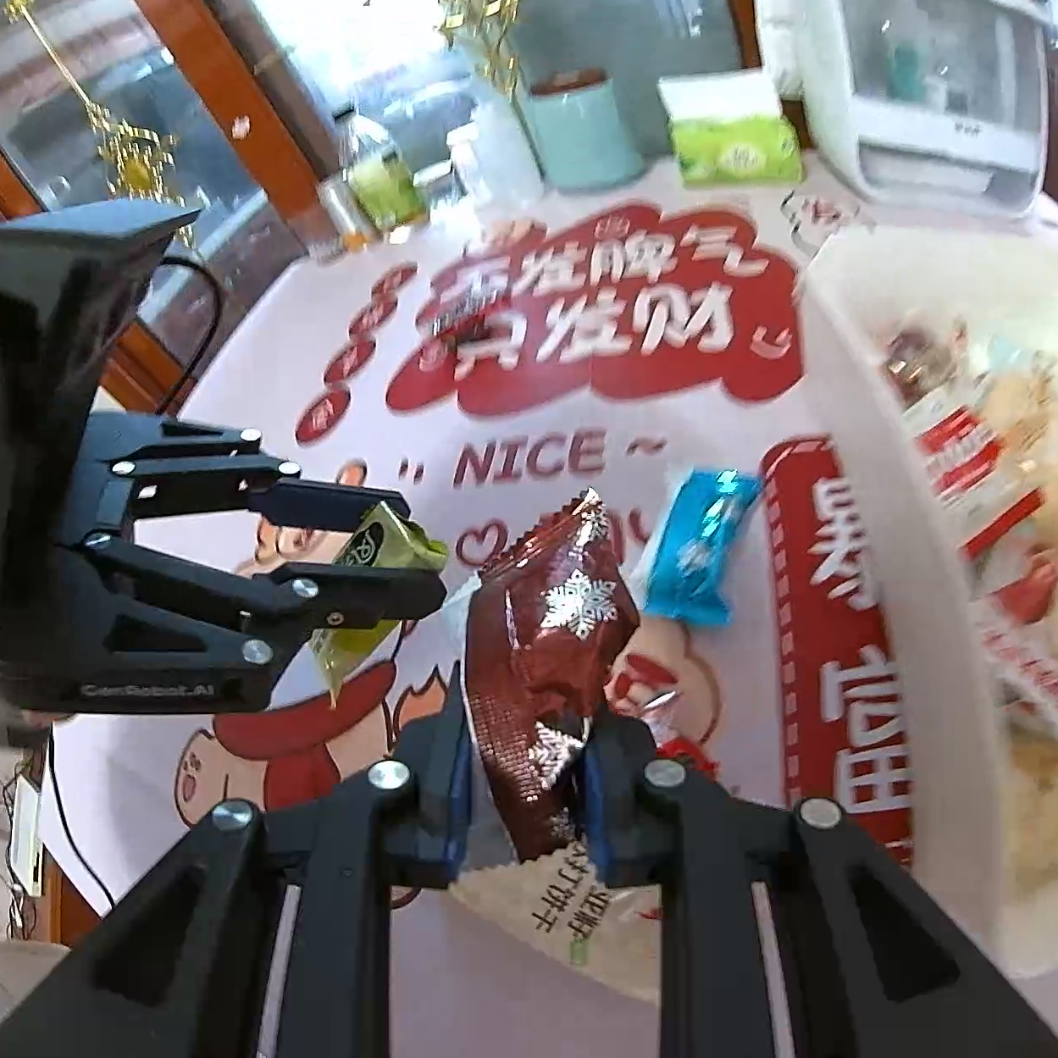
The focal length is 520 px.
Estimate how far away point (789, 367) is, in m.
0.26
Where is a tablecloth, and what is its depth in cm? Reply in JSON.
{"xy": [253, 486], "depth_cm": 15.8}
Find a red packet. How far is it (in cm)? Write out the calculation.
Pixel: (547, 627)
Opposite edges: (465, 645), (604, 691)
Size in the image = √((604 − 465)² + (691 − 645)²) = 146 px
True size ≈ 2.9 cm
Distance = focal length × true size ÷ size in the image = 520 × 2.9 ÷ 146 = 10.3 cm
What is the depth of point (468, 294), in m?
0.41
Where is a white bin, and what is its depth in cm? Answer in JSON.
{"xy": [852, 398], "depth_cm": 17.7}
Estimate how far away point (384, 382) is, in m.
0.38
